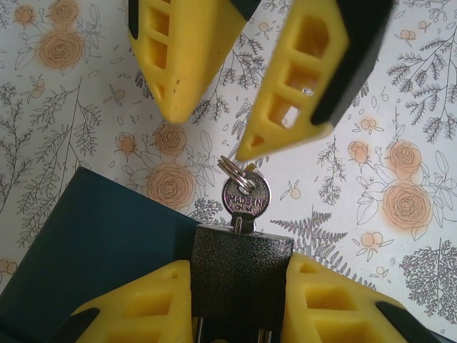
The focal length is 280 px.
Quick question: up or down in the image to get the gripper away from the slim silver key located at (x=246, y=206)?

down

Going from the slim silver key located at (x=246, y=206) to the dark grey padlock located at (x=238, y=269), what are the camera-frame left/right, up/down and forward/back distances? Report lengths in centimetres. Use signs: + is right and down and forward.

(-0.3, 1.8, -0.8)

